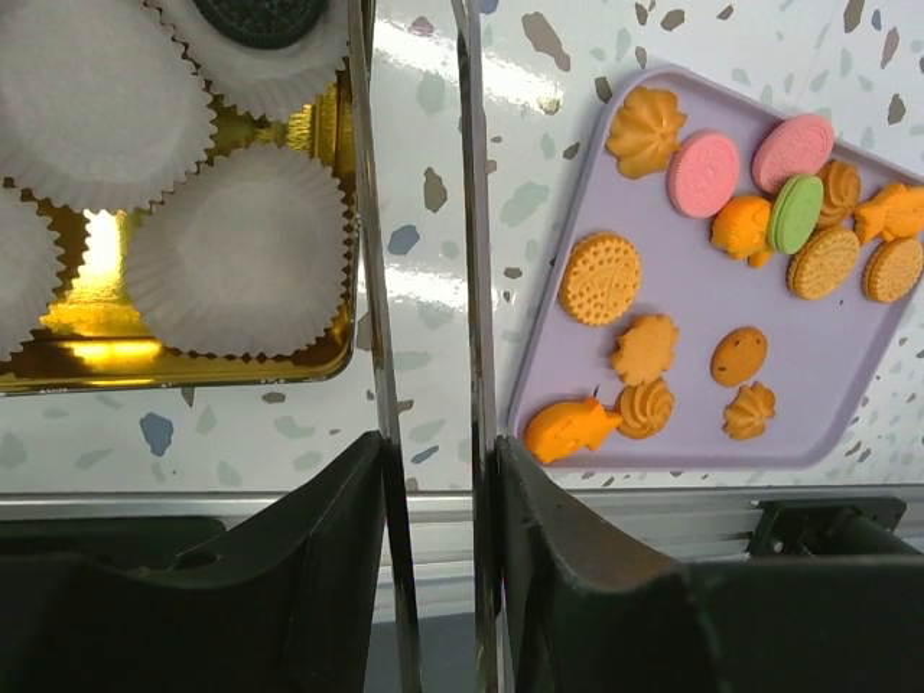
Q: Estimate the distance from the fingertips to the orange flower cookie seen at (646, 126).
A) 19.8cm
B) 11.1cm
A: A) 19.8cm
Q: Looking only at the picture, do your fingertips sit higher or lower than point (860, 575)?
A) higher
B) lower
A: A) higher
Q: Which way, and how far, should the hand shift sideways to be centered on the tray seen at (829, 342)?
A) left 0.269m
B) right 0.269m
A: B) right 0.269m
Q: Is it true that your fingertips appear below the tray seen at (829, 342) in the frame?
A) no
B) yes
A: B) yes
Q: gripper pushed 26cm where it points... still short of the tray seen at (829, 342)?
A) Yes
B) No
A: B) No
